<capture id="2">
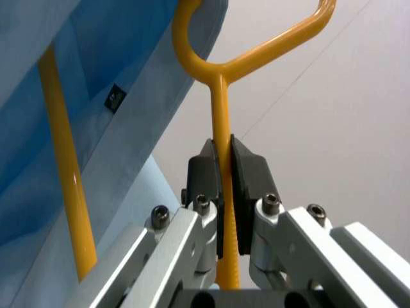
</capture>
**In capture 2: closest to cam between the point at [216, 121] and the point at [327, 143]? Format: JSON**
{"answer": "point at [216, 121]"}

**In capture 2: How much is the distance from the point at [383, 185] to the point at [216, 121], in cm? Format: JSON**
{"answer_cm": 64.9}

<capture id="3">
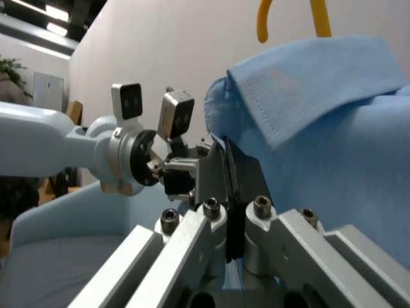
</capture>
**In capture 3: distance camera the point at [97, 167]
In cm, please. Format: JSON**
{"answer_cm": 34.9}

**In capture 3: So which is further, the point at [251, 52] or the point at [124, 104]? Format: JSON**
{"answer": "point at [251, 52]"}

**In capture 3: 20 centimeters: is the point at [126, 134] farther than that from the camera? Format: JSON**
{"answer": true}

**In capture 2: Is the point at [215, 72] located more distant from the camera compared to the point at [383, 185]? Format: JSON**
{"answer": false}

